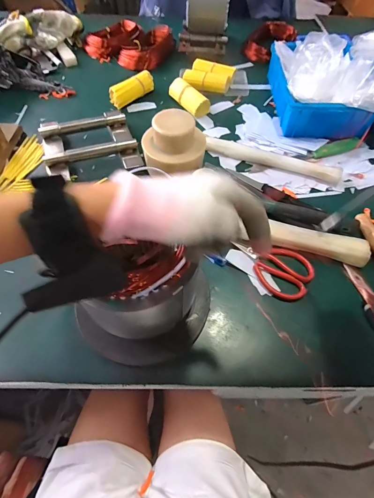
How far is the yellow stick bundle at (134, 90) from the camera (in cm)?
70.4
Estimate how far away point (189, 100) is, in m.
0.670
